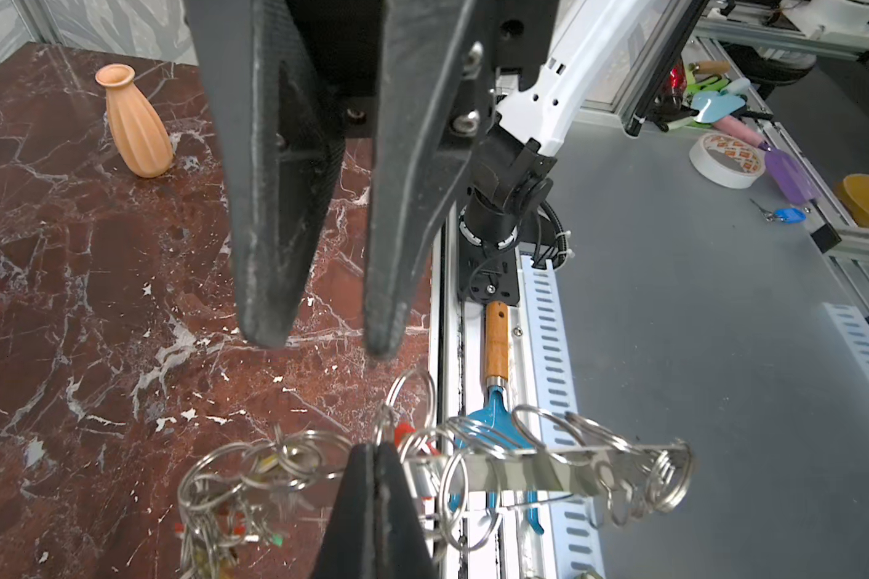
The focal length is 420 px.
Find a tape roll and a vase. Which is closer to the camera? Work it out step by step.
Tape roll: at (727, 159), depth ≈ 61.8 cm
Vase: at (136, 126), depth ≈ 48.8 cm
Compare the depths: 48.8 < 61.8
Closer to the camera: vase
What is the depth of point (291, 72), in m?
0.104
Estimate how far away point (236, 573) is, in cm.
31.5
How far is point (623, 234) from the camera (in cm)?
54.8
